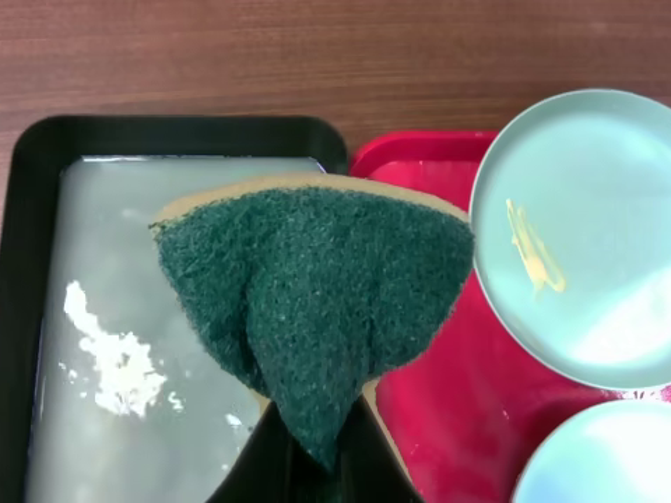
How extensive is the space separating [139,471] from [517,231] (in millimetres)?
269

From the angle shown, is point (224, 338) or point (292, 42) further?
point (292, 42)

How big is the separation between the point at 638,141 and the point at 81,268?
14.59 inches

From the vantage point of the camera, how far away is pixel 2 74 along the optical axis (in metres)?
0.301

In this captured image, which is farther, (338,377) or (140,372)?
(140,372)

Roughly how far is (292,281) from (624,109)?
314mm

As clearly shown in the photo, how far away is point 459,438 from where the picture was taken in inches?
10.62

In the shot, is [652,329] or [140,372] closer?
[140,372]

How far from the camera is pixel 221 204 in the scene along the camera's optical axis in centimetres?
7.5

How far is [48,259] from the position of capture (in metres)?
0.266

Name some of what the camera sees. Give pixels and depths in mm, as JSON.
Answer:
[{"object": "aqua plate", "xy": [607, 239], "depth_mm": 304}, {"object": "green sponge", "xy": [308, 292], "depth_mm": 75}, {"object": "black tray", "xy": [17, 280], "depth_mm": 239}]

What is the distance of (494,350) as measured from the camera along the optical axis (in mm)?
284

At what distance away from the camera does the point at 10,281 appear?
0.234 meters

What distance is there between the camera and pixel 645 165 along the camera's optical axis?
311 millimetres

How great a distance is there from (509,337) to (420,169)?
123 millimetres

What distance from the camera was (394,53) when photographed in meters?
0.334

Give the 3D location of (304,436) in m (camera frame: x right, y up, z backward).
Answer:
(-0.005, -0.032, -0.077)

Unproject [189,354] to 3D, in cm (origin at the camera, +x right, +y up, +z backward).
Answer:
(-8.6, -6.1, -26.5)
